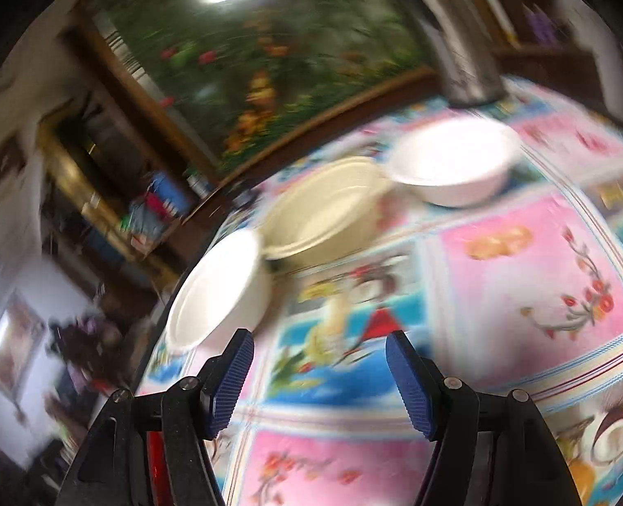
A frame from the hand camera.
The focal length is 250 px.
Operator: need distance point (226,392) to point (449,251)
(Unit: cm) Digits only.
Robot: 17.0
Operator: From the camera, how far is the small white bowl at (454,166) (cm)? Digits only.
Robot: 21.5
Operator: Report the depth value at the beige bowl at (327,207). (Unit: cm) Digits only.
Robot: 31.0
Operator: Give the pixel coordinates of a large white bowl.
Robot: (217,289)
